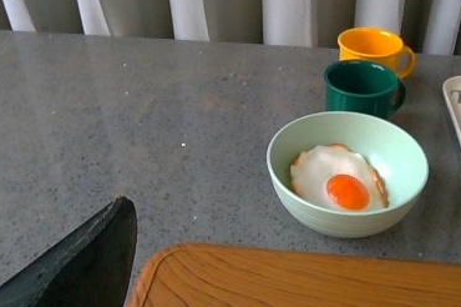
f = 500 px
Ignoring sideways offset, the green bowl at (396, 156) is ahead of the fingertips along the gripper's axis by 27.8 centimetres.
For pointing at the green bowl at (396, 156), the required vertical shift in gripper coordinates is down.
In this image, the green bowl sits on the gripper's right.
